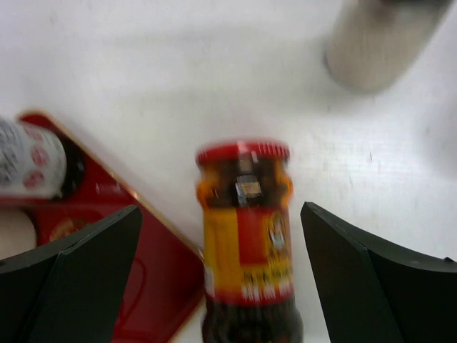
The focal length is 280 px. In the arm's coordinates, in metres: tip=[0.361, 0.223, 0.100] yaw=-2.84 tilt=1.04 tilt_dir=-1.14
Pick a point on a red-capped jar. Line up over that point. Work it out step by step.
Red-capped jar: pixel (245, 186)
Going straight down, the gripper lands at: (228, 211)
Gap right in the picture ≈ 0.011 m
Gap up in the picture ≈ 0.014 m
Picture right, in the arm's axes = (cos(yaw), sin(yaw)) = (cos(-2.84), sin(-2.84)) = (-0.955, -0.297)
Picture up, in the arm's axes = (-sin(yaw), cos(yaw)) = (0.297, -0.955)
Move = gap right · picture right + gap up · picture up = 0.011 · (-0.955, -0.297) + 0.014 · (0.297, -0.955) = (-0.006, -0.017) m
Goal = tip + move = (0.361, 0.223) + (-0.006, -0.017) = (0.355, 0.206) m
Length of the move = √((-0.006)² + (-0.017)²) = 0.018 m
Lined up already (within 0.02 m)? 0.018 < 0.02, so yes
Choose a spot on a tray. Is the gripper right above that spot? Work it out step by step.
Tray: pixel (166, 289)
Going straight down, the gripper lands at: (228, 211)
Gap right in the picture ≈ -0.068 m
Gap up in the picture ≈ -0.061 m
Picture right, in the arm's axes = (cos(yaw), sin(yaw)) = (cos(-2.84), sin(-2.84)) = (-0.955, -0.297)
Picture up, in the arm's axes = (-sin(yaw), cos(yaw)) = (0.297, -0.955)
Move = gap right · picture right + gap up · picture up = -0.068 · (-0.955, -0.297) + (-0.061) · (0.297, -0.955) = (0.047, 0.078) m
Goal = tip + move = (0.361, 0.223) + (0.047, 0.078) = (0.408, 0.301) m
Length of the move = √(0.047² + 0.078²) = 0.091 m
Lined up (within 0.02 m)? 0.091 ≥ 0.02, so no
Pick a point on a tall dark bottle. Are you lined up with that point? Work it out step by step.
Tall dark bottle: pixel (41, 163)
Going straight down, the gripper lands at: (228, 211)
Gap right in the picture ≈ -0.148 m
Gap up in the picture ≈ 0.038 m
Picture right, in the arm's axes = (cos(yaw), sin(yaw)) = (cos(-2.84), sin(-2.84)) = (-0.955, -0.297)
Picture up, in the arm's axes = (-sin(yaw), cos(yaw)) = (0.297, -0.955)
Move = gap right · picture right + gap up · picture up = -0.148 · (-0.955, -0.297) + 0.038 · (0.297, -0.955) = (0.153, 0.008) m
Goal = tip + move = (0.361, 0.223) + (0.153, 0.008) = (0.514, 0.231) m
Length of the move = √(0.153² + 0.008²) = 0.153 m
Lined up (within 0.02 m)? 0.153 ≥ 0.02, so no
